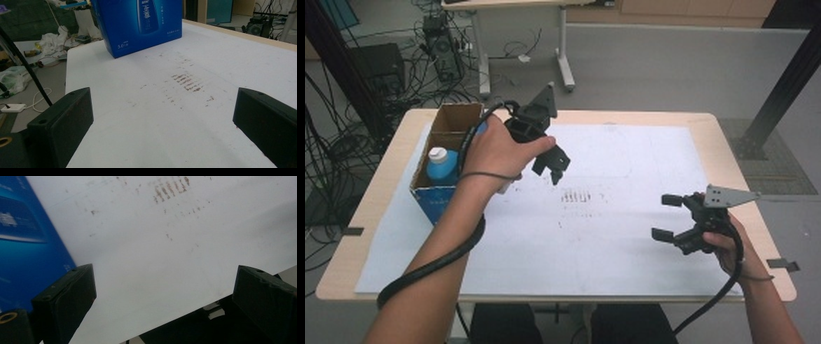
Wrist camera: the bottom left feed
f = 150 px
How far away does the spot at pixel <130, 286> sit from the point where this was shot?

about 300 mm

The spot at pixel <115, 280> nearer to the lens than the spot at pixel <78, 312>? (yes/no)

no

What distance separates the spot at pixel <11, 280> from the spot at pixel <78, 312>?

about 127 mm

In this picture, how far from the camera is the spot at pixel <277, 228>?

about 293 mm

Roughly how far is the spot at pixel <130, 286> from the spot at pixel <196, 228> in the actual scene?

about 168 mm

